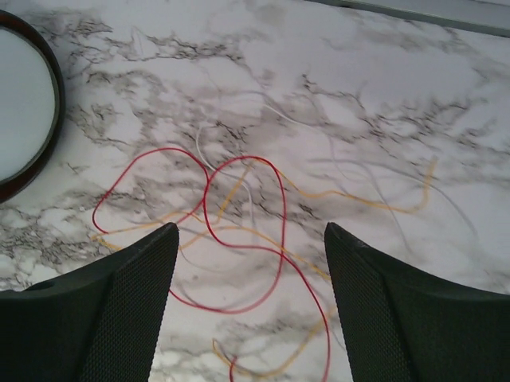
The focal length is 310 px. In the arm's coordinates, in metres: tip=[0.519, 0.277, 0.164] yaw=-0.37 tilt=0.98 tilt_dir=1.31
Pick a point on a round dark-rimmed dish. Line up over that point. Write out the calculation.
Round dark-rimmed dish: pixel (14, 183)
Going straight down, the gripper lands at: (275, 226)
Offset right in the picture ≈ -0.246 m
Offset up in the picture ≈ 0.041 m
Picture right, in the arm's axes = (cos(yaw), sin(yaw)) = (cos(-0.37), sin(-0.37)) = (0.932, -0.362)
Picture up, in the arm's axes = (-sin(yaw), cos(yaw)) = (0.362, 0.932)
Move = offset right · picture right + offset up · picture up = -0.246 · (0.932, -0.362) + 0.041 · (0.362, 0.932) = (-0.214, 0.127) m
Goal = tip + move = (0.519, 0.277) + (-0.214, 0.127) = (0.305, 0.404) m
Distance to move = √((-0.214)² + 0.127²) = 0.249 m
Already lined up (within 0.02 m)? 0.249 ≥ 0.02, so no
